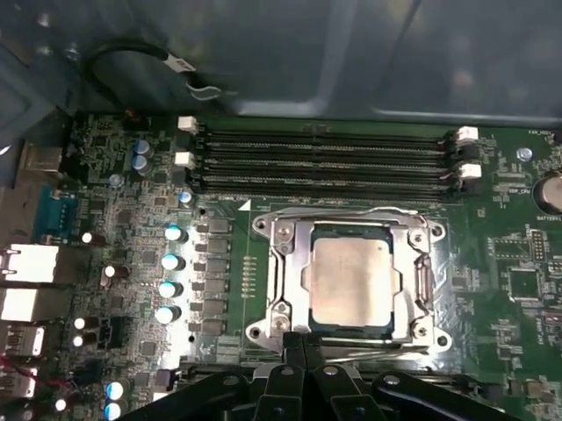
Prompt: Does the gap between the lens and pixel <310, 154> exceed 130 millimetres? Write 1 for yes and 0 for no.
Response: 1

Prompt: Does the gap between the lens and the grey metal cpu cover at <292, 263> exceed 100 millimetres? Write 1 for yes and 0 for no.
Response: 1

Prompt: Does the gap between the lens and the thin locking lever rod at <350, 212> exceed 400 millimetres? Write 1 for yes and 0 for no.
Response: 0

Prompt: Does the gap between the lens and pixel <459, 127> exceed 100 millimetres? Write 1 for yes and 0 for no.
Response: 1

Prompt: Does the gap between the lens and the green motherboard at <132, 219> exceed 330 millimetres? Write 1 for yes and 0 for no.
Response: 0

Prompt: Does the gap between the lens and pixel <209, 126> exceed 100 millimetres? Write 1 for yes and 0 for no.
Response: 1

